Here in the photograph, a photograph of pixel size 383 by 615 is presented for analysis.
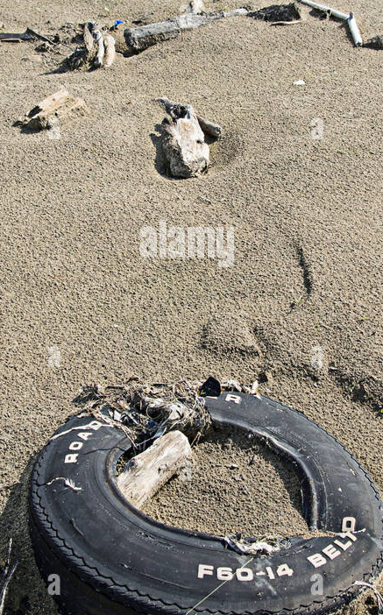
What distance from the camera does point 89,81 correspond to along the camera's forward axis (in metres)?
7.55

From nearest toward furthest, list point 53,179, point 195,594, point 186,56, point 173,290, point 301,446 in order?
1. point 195,594
2. point 301,446
3. point 173,290
4. point 53,179
5. point 186,56

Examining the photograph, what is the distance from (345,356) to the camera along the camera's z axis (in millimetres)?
4816

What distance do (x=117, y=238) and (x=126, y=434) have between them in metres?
1.89

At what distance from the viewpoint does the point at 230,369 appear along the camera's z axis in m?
4.75

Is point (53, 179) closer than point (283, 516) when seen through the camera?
No

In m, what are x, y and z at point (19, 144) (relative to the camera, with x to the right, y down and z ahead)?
(-1.39, -1.33, 6.64)

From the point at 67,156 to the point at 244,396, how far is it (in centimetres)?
293

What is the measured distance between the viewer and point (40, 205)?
598 cm

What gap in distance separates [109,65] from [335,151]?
101 inches

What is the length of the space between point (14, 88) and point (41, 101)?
1.64ft

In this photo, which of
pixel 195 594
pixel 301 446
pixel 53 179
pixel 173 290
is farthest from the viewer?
pixel 53 179

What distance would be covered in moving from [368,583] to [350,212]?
2987 mm

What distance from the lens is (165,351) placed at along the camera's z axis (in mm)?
4844

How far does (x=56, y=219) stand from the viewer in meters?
5.84

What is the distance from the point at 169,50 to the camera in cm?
798

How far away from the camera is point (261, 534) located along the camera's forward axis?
381 cm

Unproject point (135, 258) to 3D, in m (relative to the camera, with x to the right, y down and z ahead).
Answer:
(-0.38, -0.33, 5.52)

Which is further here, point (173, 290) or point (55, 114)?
point (55, 114)

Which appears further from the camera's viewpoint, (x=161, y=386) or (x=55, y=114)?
(x=55, y=114)

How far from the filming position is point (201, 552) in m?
3.51

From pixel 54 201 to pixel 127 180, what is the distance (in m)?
0.60

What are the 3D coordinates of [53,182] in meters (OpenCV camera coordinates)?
(-1.05, -0.95, 6.21)
